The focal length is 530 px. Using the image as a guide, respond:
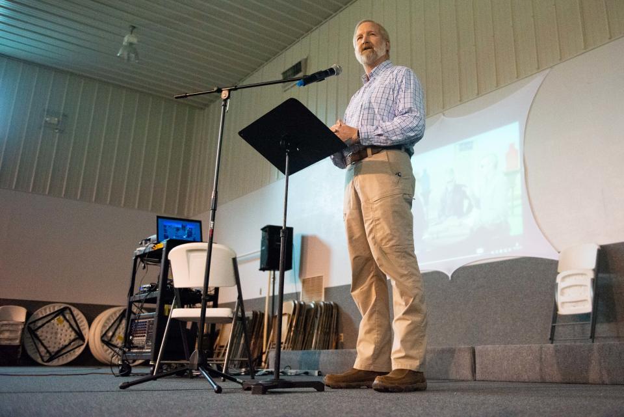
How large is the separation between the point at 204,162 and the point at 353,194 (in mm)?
6715

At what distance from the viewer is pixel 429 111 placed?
16.2 feet

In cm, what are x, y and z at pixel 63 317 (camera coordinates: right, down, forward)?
(-330, 144, 696)

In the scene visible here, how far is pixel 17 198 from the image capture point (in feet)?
23.9

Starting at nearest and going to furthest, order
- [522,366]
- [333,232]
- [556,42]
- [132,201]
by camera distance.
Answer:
[522,366] → [556,42] → [333,232] → [132,201]

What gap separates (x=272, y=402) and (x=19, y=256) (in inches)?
268

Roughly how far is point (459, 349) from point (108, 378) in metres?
2.22

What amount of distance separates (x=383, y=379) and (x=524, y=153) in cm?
278

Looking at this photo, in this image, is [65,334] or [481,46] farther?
[65,334]

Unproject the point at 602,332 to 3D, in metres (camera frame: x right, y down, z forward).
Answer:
(1.87, 0.80, 3.37)

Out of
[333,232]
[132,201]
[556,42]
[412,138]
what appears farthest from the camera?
[132,201]

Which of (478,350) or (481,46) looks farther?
(481,46)

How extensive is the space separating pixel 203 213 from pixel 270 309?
262 centimetres

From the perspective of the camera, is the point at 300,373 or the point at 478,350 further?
the point at 300,373

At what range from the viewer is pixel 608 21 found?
149 inches

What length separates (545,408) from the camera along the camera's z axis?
4.35ft

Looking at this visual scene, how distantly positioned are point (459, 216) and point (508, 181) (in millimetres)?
514

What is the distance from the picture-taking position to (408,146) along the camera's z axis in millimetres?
2311

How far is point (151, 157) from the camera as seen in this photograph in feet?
28.1

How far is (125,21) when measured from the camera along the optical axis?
6.77m

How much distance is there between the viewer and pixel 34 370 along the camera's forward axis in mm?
4723

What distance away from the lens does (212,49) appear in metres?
7.46

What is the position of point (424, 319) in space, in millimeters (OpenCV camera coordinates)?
(441, 432, 2053)
